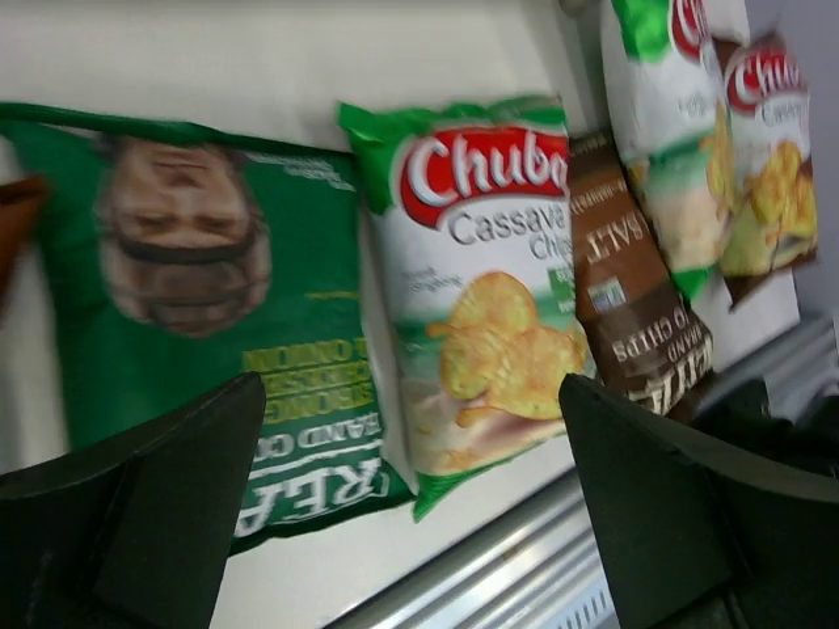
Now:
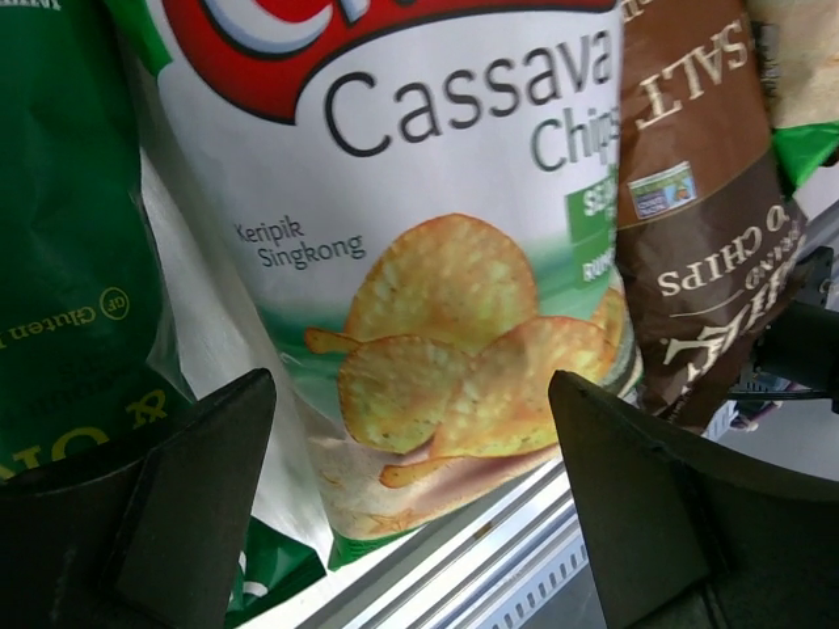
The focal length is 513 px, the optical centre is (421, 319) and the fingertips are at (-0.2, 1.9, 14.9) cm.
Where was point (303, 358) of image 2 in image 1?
[423, 343]
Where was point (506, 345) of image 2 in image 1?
[524, 340]
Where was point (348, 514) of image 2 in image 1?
[432, 454]
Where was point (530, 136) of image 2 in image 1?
[531, 244]
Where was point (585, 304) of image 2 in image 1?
[561, 324]
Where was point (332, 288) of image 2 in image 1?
[444, 301]
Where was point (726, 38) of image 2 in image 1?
[630, 224]
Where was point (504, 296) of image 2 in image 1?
[521, 312]
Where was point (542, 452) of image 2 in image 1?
[548, 423]
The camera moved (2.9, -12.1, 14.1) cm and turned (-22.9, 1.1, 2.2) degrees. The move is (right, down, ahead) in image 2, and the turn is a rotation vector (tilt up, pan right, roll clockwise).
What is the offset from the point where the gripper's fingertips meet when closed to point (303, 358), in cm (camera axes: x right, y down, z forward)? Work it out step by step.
In image 1: (423, 343)
Lens distortion: small
Corrected for the turn = (423, 343) rotated by (22.9, -1.1, -2.2) degrees = (410, 130)
Shift in y = 130 - 358 = -228 px
Pixels from centre = 130 - 319 = -189 px
Depth = (focal length × move down - pixels from centre × move ahead) / shift = (513 × (-12.1) - (-189) × 14.1) / (-228) = (-6207.3 - (-2664.9)) / (-228) = -3542.4 / (-228) = 15.5 cm
Right of the camera = (x - centre x) × depth / focal length = (303 - 421) × 15.5 / 513 = -3.6 cm
Down from the camera = (y - centre y) × depth / focal length = (358 - 319) × 15.5 / 513 = 1.2 cm
Offset = (right, down, depth) - fingertips = (-3.6, 1.2, 15.5) - (-0.2, 1.9, 14.9) = (-3.4, -0.7, 0.6) cm
Between the fingers? maybe
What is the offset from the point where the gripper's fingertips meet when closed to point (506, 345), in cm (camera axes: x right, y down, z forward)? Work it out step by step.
In image 1: (524, 340)
Lens distortion: small
Corrected for the turn = (524, 340) rotated by (22.9, -1.1, -2.2) degrees = (517, 123)
Shift in y = 123 - 345 = -222 px
Pixels from centre = 123 - 319 = -196 px
Depth = (focal length × move down - pixels from centre × move ahead) / shift = (513 × (-12.1) - (-196) × 14.1) / (-222) = (-6207.3 - (-2763.6)) / (-222) = -3443.7 / (-222) = 15.5 cm
Right of the camera = (x - centre x) × depth / focal length = (506 - 421) × 15.5 / 513 = 2.6 cm
Down from the camera = (y - centre y) × depth / focal length = (345 - 319) × 15.5 / 513 = 0.8 cm
Offset = (right, down, depth) - fingertips = (2.6, 0.8, 15.5) - (-0.2, 1.9, 14.9) = (2.8, -1.1, 0.6) cm
Between the fingers? maybe
